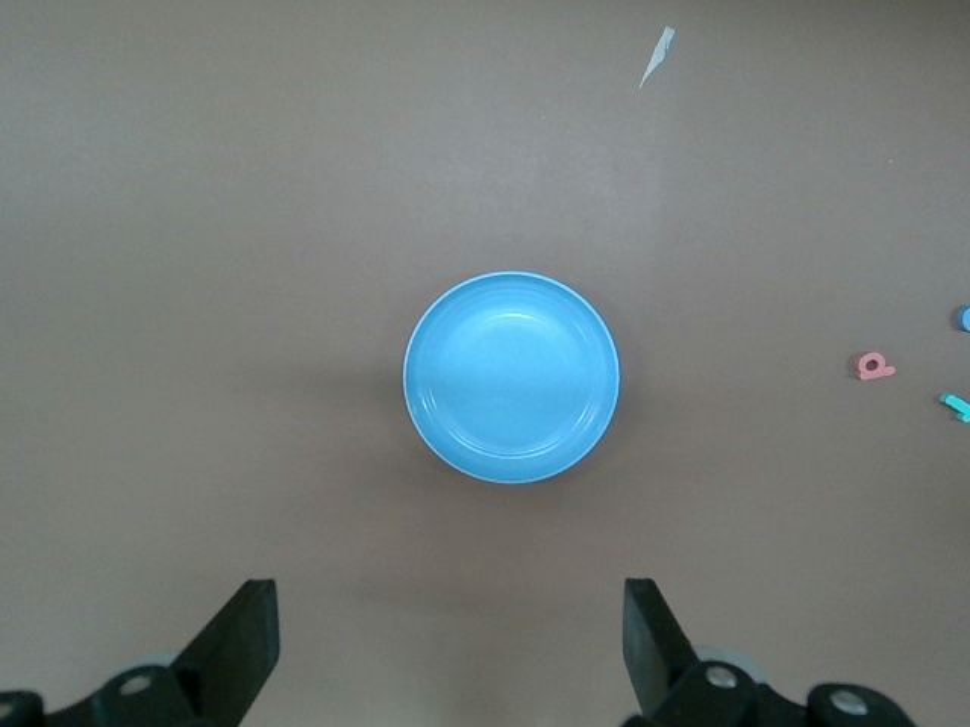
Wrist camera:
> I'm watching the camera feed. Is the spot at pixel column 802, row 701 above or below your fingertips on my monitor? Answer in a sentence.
The spot at pixel column 802, row 701 appears below the fingertips in the image.
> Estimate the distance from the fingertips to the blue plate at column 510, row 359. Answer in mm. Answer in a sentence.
The blue plate is 398 millimeters away.
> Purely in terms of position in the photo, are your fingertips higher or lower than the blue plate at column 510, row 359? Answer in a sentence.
In the photo, the fingertips appear lower than the blue plate at column 510, row 359.
